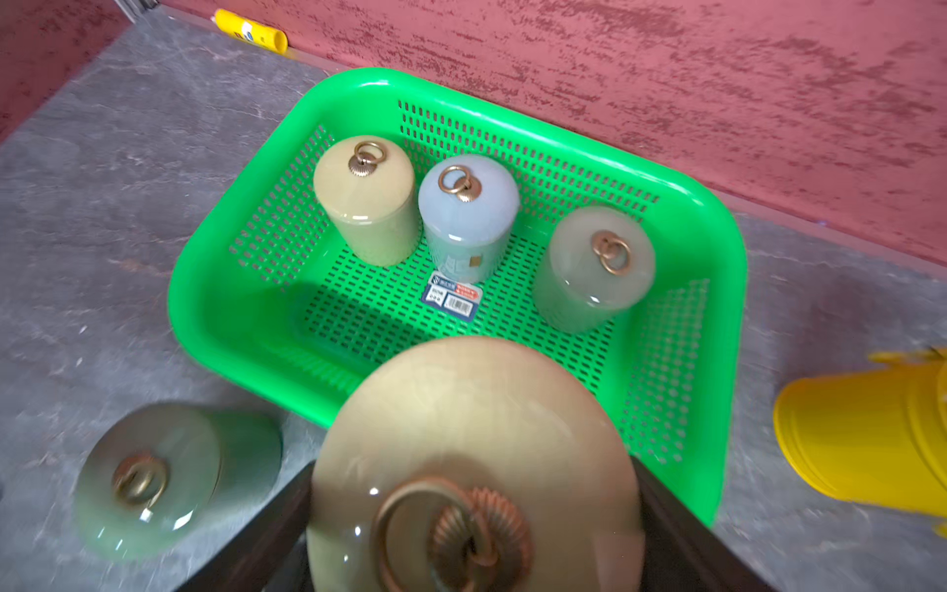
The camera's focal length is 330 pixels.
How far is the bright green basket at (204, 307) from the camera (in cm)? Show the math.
Real size ≈ 37.9 cm
Edge pixels: (211, 210), (738, 346)
Size in the image = √((738 - 211)² + (346 - 210)²) = 544 px
Distance from the camera = focal length · real size / size in the image = 330 · 37.9 / 544 = 23.0 cm
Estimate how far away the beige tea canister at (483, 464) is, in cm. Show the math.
Real size ≈ 7.6 cm
Edge pixels: (317, 464), (633, 464)
Size in the image = 633 - 317 = 316 px
Distance from the camera = focal length · real size / size in the image = 330 · 7.6 / 316 = 7.9 cm
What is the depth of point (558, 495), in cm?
7.2
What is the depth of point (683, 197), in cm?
26.6
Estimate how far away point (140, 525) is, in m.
0.182
